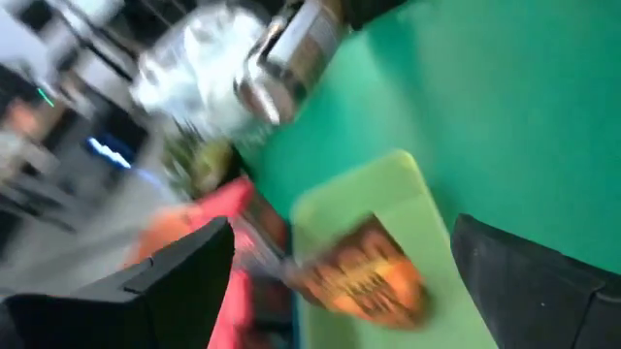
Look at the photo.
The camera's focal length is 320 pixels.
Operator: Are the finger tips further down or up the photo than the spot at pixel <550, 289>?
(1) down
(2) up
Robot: (2)
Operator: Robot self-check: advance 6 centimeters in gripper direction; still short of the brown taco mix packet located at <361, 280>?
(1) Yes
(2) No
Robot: (1)
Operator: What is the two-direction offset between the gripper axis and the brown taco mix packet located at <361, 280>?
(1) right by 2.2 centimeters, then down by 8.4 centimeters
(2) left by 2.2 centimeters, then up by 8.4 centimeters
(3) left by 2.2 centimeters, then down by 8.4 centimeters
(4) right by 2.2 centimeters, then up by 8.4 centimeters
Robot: (1)
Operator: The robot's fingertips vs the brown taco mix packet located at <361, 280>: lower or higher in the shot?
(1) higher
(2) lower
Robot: (1)
